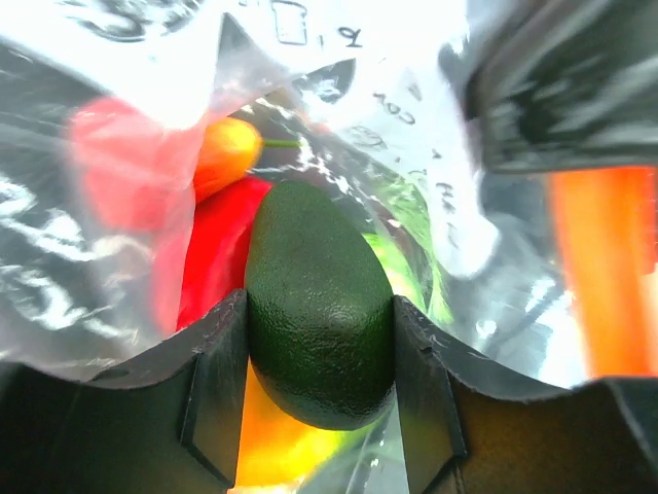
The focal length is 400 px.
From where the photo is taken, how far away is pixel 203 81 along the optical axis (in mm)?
271

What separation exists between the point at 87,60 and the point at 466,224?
0.937 feet

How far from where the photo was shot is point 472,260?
31.4 centimetres

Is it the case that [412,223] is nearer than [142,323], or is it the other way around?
[142,323]

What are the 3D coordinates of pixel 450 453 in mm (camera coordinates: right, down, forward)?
(23, 39, 77)

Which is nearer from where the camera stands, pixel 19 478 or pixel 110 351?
pixel 19 478

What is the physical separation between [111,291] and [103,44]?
0.158 metres

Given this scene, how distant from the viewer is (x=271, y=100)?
0.284 metres

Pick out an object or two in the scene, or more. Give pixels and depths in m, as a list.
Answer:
- orange pepper (224, 152): 0.225 m

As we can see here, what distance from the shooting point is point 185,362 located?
8.0cm

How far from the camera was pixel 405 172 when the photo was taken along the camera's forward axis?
310mm

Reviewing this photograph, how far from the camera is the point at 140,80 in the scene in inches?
10.17

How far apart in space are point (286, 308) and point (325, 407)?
0.110 ft

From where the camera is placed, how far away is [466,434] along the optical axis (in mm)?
70

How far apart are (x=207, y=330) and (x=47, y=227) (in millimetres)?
193

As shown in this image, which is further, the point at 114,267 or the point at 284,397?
the point at 114,267

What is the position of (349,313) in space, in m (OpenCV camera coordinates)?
(0.006, 0.020, 0.129)

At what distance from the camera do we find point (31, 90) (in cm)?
23.9
